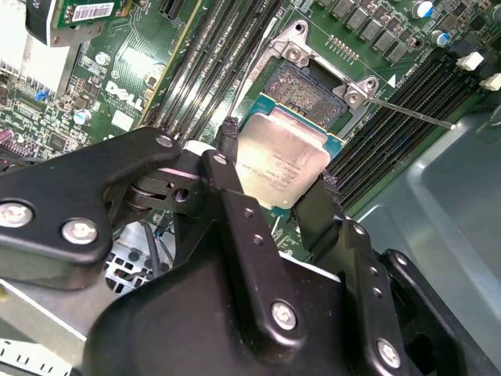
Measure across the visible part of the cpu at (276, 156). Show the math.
Physical span ≈ 4.3 cm
Endpoints: (239, 132), (314, 181)
Apparent span = √((314 − 239)² + (181 − 132)²) = 90 px
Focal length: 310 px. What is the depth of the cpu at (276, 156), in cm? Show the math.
Distance = focal length × physical span / apparent span = 310 × 4.3 / 90 = 14.8 cm
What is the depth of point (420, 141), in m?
0.205
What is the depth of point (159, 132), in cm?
10.8
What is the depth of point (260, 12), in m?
0.174
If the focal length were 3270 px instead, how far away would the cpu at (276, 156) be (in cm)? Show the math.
Distance = focal length × physical span / apparent span = 3270 × 4.3 / 90 = 156.2 cm
